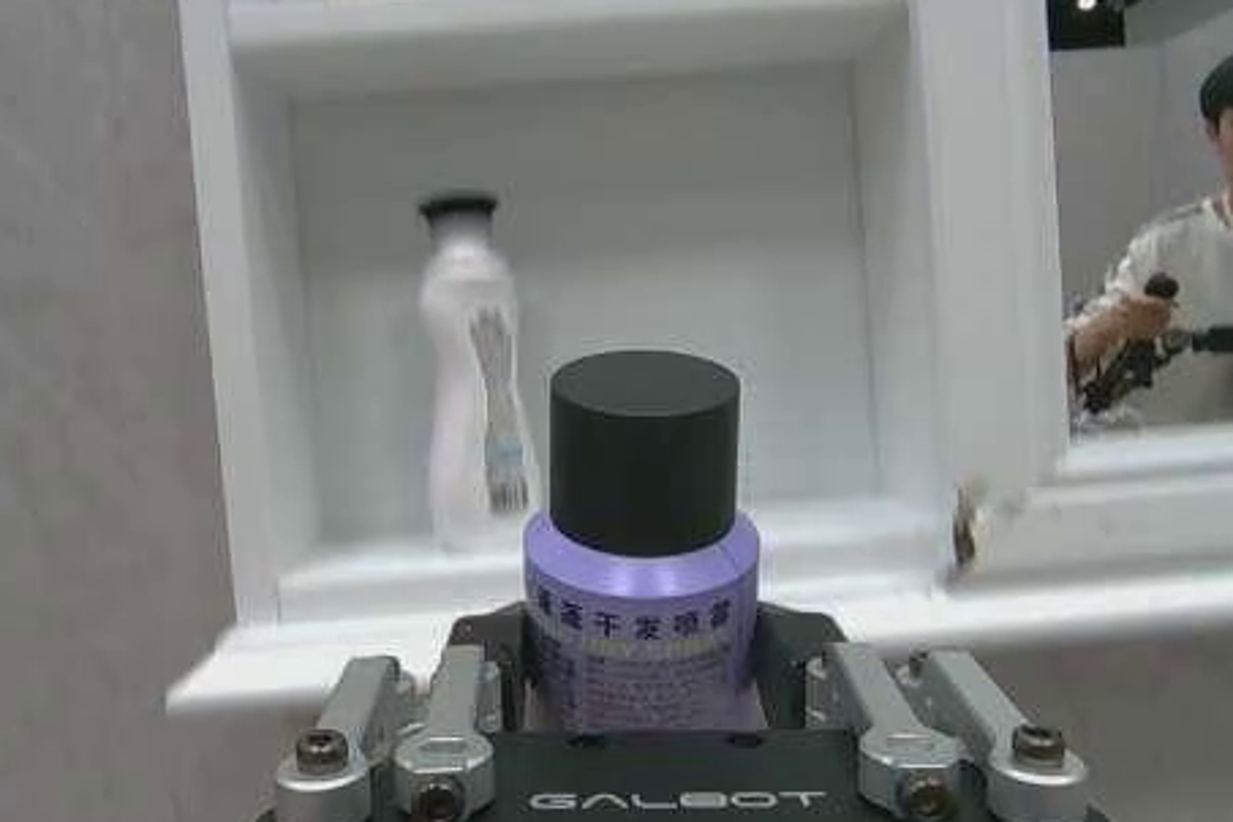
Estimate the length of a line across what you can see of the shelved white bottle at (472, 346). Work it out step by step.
Real size ≈ 13.4 cm
Edges: (464, 193), (483, 525)
Size in pixels = √((483 − 464)² + (525 − 193)²) = 333 px
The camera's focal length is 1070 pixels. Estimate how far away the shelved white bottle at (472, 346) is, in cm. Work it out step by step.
Depth = focal length × real size / size in pixels = 1070 × 13.4 / 333 = 43.1 cm
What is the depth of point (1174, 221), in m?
0.441
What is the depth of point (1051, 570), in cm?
39.6
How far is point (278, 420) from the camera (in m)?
0.429
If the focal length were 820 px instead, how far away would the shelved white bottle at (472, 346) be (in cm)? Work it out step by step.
Depth = focal length × real size / size in pixels = 820 × 13.4 / 333 = 33.0 cm
